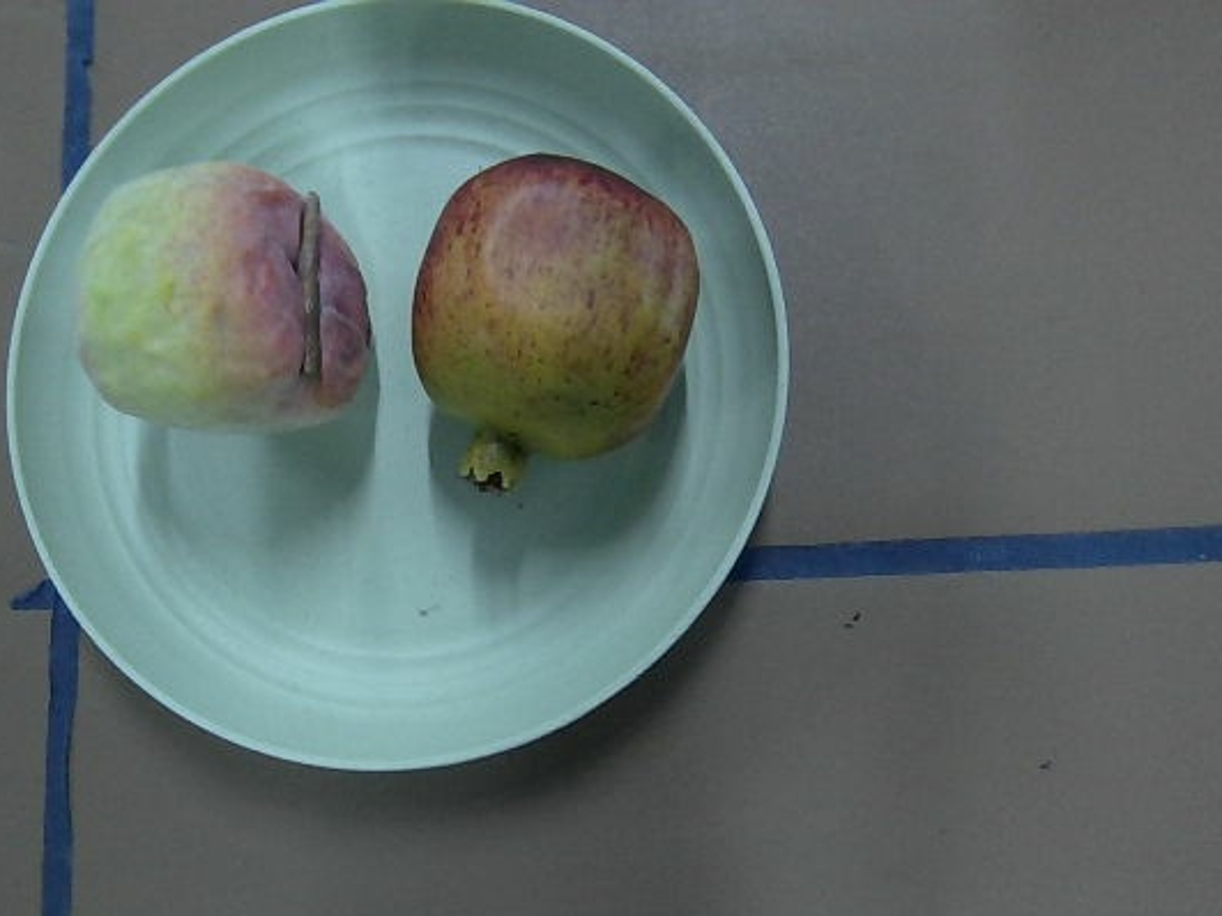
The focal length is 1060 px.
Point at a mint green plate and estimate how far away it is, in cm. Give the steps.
Location: (337, 608)
Opposite edges: (10, 384), (785, 384)
Size in the image = 785 − 10 = 775 px
True size ≈ 22.6 cm
Distance = focal length × true size ÷ size in the image = 1060 × 22.6 ÷ 775 = 30.9 cm
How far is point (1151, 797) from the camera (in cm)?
29.7
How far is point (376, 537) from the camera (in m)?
0.328
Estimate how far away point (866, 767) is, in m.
0.307
